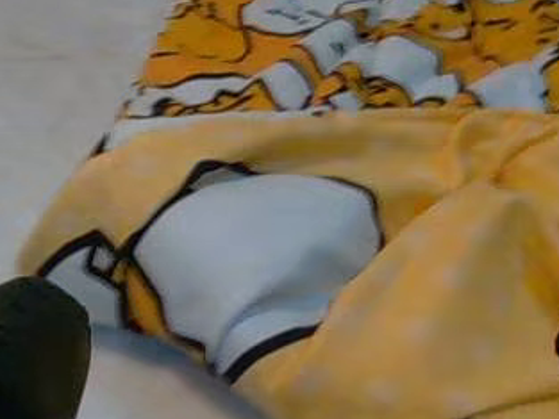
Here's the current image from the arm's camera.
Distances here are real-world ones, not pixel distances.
How far is the spot at 320,238 located from the spot at 50,2? No need to be exact. Spell it out. sixty-six centimetres
Given the spot at 331,336 and the spot at 24,348, return the one farther from the camera. the spot at 331,336
Next: the spot at 245,84 or the spot at 97,188, which is closer to the camera? the spot at 97,188
what's the real distance the spot at 327,307 to the spot at 97,188
No need to be exact. Spell it out. twelve centimetres
camera distance: the spot at 320,238 less than the spot at 50,2? Answer yes or no. yes
How far from the spot at 24,348 is the spot at 331,336? No need to be exact. Spell it out. nineteen centimetres
Tell me the distance between the camera and the spot at 327,307. No need to be exact. Spell it out. twenty-seven centimetres
